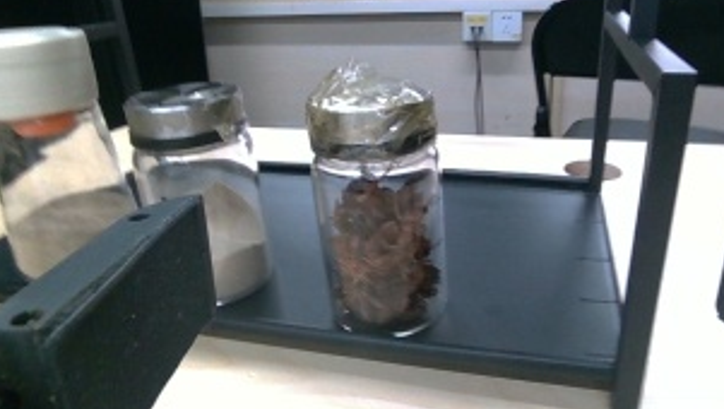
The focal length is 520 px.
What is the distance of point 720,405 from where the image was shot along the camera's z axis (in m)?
0.24

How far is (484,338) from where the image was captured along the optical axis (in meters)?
0.28

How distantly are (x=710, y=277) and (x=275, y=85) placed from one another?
1805 millimetres

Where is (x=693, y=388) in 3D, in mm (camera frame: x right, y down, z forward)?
(165, 92, 248)

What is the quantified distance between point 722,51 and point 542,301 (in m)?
0.92

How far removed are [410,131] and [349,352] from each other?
0.425 feet

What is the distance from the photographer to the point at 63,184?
0.35 meters

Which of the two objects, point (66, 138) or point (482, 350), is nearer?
point (482, 350)

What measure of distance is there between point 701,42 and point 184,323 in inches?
44.42

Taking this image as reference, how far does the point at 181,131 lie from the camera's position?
0.981 feet

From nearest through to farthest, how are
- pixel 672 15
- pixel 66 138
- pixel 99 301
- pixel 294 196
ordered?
pixel 99 301 → pixel 66 138 → pixel 294 196 → pixel 672 15

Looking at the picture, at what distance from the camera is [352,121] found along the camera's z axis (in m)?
0.25

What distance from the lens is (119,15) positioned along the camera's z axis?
21.53 inches

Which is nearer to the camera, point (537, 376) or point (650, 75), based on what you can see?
point (650, 75)

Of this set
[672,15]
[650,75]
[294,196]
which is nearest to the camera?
[650,75]

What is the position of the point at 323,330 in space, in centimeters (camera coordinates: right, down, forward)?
(-2.0, 6.8, 29.2)

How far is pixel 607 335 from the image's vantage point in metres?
0.27

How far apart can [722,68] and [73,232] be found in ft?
3.60

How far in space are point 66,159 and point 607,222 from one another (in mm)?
383

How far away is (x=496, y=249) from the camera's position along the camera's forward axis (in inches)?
14.30

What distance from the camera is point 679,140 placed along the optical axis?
0.568 feet

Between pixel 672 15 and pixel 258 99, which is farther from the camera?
pixel 258 99

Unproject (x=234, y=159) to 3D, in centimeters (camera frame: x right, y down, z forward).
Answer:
(-7.4, -2.7, 31.6)
